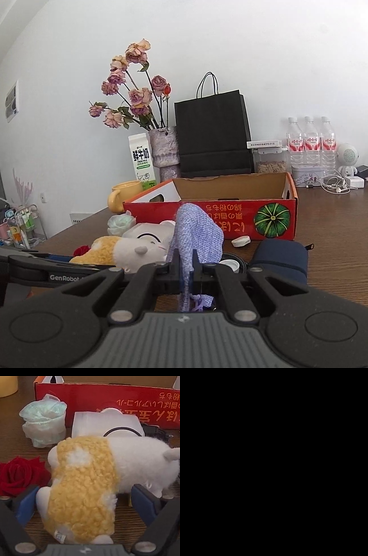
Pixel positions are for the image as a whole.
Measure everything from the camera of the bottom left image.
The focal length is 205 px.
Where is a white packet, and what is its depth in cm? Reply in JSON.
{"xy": [106, 424], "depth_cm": 23.6}
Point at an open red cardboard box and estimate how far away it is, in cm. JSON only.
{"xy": [128, 402], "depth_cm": 28.7}
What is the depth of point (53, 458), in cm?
16.8
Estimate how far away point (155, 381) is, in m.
0.496
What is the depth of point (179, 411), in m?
0.296
